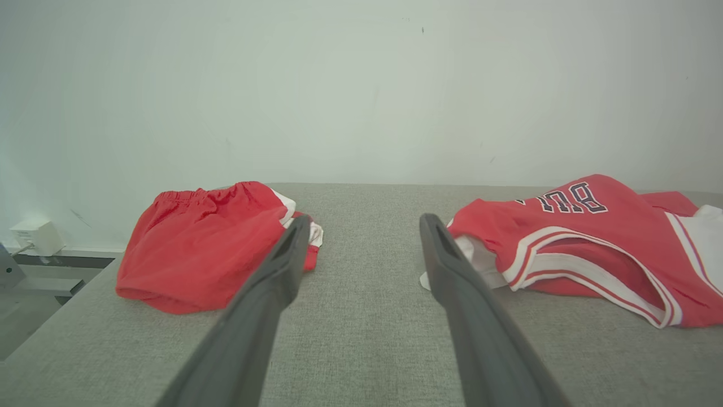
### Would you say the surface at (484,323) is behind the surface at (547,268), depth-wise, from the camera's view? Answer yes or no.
No

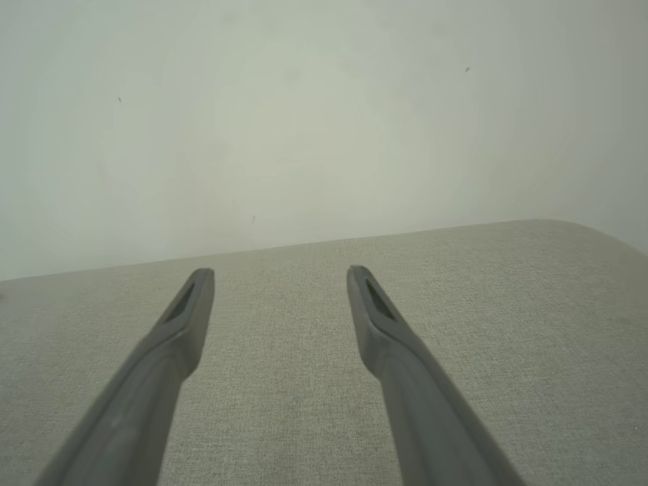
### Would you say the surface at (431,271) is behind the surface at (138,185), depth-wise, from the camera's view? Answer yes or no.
No

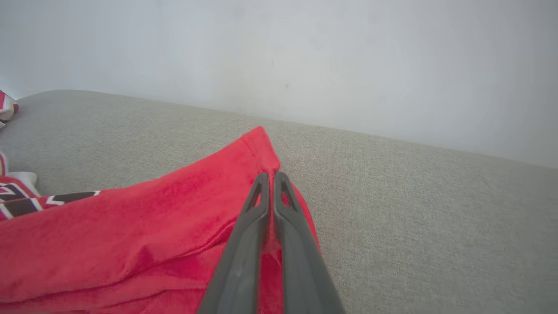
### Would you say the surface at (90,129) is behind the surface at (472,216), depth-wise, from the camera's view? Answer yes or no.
Yes

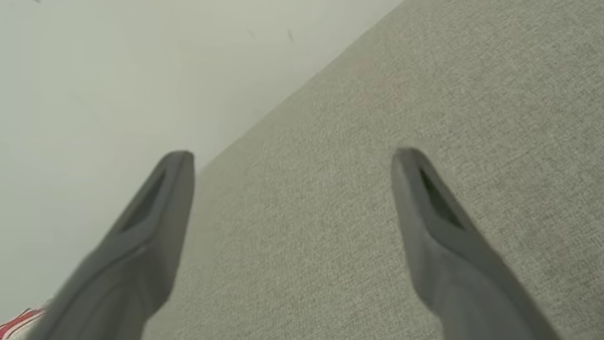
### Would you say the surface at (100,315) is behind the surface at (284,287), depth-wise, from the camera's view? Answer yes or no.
No

